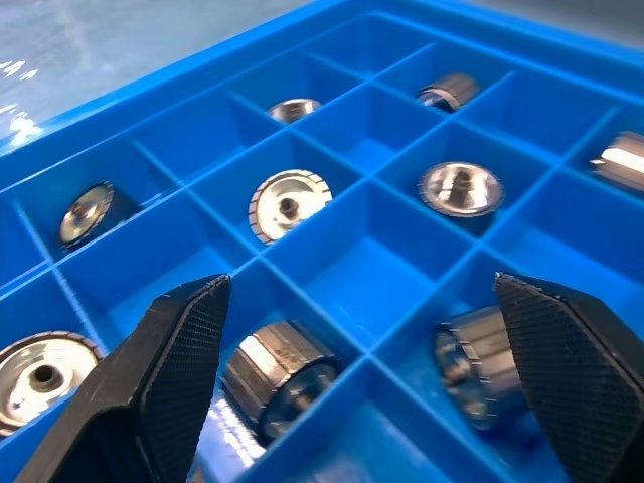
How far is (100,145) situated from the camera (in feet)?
0.57

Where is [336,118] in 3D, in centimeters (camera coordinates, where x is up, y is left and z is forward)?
(6.3, -1.0, 20.4)

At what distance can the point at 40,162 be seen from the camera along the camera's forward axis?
0.533ft

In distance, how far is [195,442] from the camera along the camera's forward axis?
0.08 metres

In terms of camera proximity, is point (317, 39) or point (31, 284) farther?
point (317, 39)

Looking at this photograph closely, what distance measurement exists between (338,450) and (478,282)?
77 mm

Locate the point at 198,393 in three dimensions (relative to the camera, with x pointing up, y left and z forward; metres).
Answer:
(-0.031, 0.024, 0.079)

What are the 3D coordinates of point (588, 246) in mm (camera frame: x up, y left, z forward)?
(-2, -113, 163)

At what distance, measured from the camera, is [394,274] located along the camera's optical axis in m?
0.17

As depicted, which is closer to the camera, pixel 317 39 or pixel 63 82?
pixel 317 39

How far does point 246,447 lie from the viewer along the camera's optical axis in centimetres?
12.6

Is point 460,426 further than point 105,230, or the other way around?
point 105,230

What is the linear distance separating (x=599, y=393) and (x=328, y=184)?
0.14m

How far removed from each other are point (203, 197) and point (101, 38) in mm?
294

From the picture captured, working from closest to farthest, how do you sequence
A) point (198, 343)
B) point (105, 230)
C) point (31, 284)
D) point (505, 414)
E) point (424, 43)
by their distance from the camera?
point (198, 343)
point (505, 414)
point (31, 284)
point (105, 230)
point (424, 43)

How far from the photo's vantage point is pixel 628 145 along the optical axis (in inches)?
6.48

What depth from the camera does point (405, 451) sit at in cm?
12.6

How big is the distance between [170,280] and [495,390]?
0.438 feet

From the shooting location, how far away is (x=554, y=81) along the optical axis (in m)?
0.19

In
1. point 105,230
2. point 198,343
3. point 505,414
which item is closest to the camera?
point 198,343

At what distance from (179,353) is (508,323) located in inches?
3.00

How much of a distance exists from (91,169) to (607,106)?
0.761ft

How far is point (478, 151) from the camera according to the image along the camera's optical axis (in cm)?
18.0
